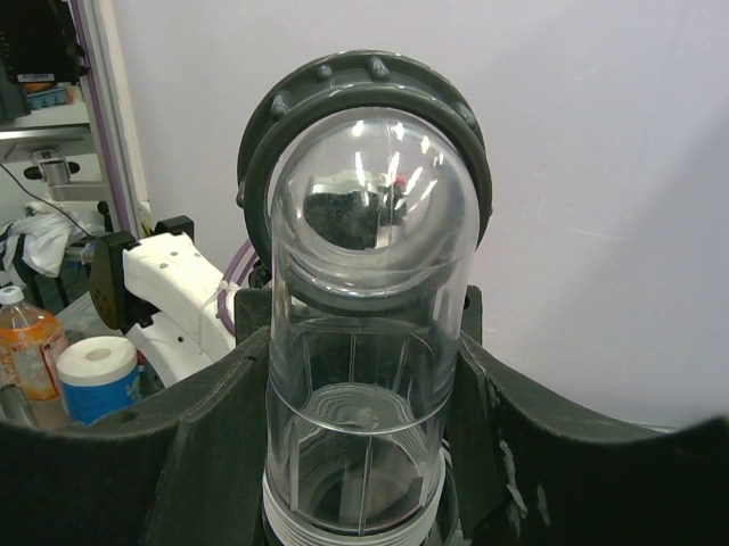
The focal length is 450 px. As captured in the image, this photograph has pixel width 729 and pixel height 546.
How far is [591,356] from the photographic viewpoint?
2.532 ft

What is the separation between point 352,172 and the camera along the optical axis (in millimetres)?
94

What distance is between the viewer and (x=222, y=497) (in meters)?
0.09

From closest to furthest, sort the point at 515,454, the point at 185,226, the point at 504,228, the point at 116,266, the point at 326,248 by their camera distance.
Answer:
1. the point at 515,454
2. the point at 326,248
3. the point at 116,266
4. the point at 185,226
5. the point at 504,228

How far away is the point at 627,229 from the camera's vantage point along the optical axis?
0.67 meters

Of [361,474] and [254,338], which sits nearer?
[361,474]

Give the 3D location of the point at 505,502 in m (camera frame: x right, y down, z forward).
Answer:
(0.025, 0.040, 0.078)

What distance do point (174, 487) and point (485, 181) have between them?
0.305 ft

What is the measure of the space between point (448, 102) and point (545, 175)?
59.8 cm

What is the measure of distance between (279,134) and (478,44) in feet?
1.89

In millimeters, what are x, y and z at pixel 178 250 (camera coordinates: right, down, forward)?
(-179, -26, 427)

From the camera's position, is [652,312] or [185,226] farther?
[652,312]

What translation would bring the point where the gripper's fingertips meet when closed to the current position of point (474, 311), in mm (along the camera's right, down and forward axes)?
(51, -4, 55)

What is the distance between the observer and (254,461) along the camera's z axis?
0.362 ft

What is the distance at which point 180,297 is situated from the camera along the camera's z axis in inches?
15.48

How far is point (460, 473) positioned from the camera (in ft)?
0.37

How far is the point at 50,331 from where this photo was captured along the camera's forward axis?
732 millimetres

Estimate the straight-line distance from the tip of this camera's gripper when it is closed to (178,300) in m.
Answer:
0.30

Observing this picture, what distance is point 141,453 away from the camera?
0.06 meters

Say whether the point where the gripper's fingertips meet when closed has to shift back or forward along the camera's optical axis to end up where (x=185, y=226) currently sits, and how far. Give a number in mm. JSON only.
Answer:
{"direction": "forward", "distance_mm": 315}

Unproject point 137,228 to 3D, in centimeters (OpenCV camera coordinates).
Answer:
(-35.0, -7.7, 68.3)

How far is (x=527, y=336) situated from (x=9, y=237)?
1.29 meters

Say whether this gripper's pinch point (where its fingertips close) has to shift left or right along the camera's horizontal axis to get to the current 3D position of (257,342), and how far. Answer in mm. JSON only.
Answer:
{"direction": "left", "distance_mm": 28}

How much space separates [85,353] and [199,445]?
774mm

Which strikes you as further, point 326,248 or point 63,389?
point 63,389

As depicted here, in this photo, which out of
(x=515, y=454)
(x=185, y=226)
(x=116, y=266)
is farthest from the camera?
(x=185, y=226)

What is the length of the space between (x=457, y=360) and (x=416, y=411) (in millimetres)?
20
